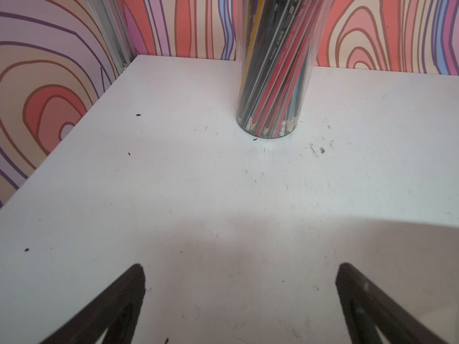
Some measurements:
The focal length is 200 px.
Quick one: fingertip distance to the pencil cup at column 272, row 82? From the fingertips, the distance to the pencil cup at column 272, row 82 comes to 6.6 inches.
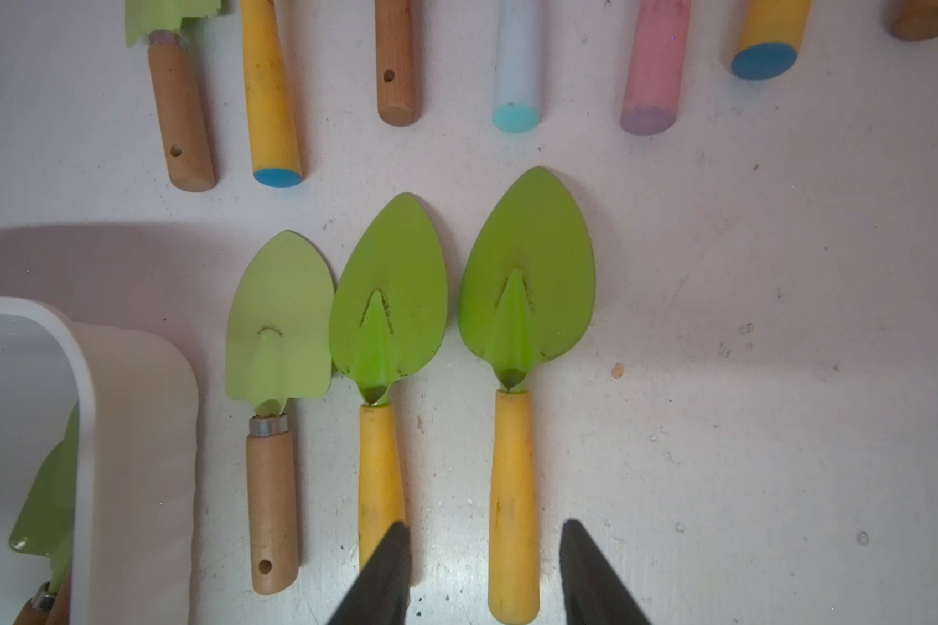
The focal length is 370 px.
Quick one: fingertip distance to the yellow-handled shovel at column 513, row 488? From the fingertips, the distance to the yellow-handled shovel at column 513, row 488 comes to 3.2 inches.
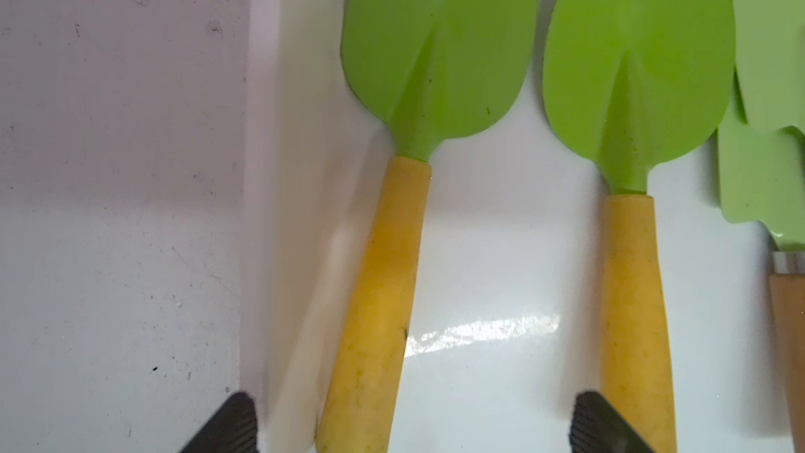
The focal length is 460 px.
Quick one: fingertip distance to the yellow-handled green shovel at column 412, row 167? From the fingertips, the distance to the yellow-handled green shovel at column 412, row 167 comes to 3.3 inches.
